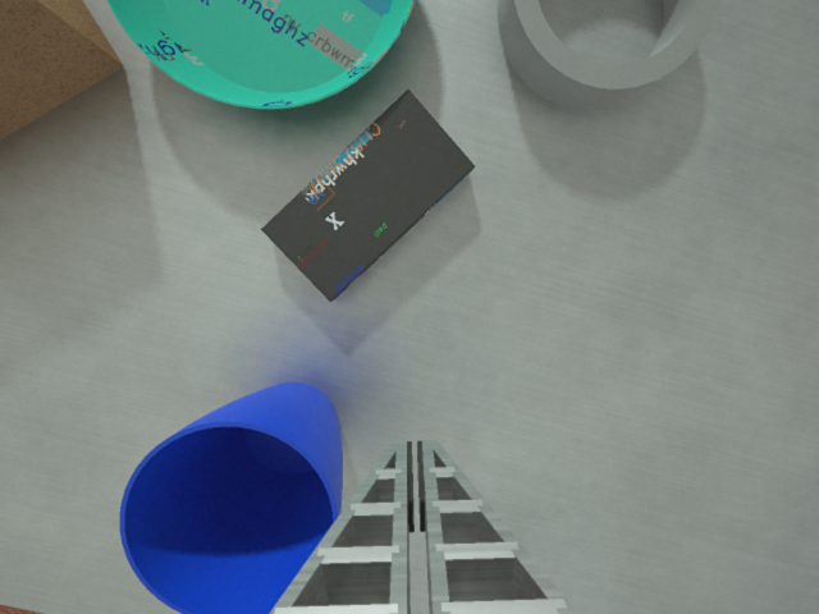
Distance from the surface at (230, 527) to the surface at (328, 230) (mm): 139
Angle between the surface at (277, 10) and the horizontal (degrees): 0
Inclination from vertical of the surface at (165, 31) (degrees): 43
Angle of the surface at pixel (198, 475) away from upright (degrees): 8
